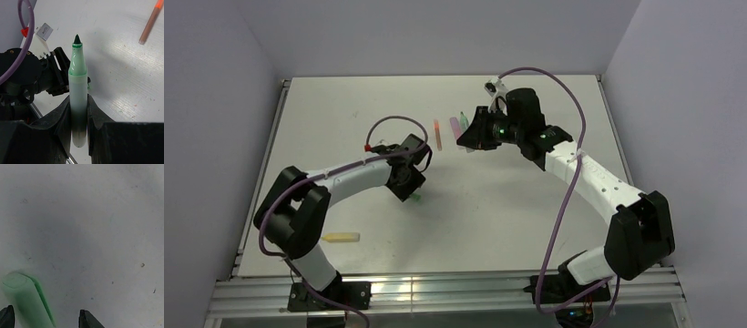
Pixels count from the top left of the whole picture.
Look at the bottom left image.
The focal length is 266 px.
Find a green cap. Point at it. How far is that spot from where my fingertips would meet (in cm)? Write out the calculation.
Where the fingertips would meet: pixel (46, 314), depth ≈ 14.9 cm
Green cap: pixel (28, 303), depth ≈ 16.4 cm
Forward = object depth − fingertip depth = 16.4 − 14.9 = 1.5 cm
Right of the fingertips ≈ -1.2 cm
Down from the fingertips ≈ -0.5 cm
Total distance = √(forward² + right² + down²) = √(1.5² + (-1.2)² + (-0.5)²) = 2.0 cm
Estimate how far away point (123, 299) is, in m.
0.187
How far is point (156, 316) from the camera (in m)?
0.203
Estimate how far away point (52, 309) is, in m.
0.178
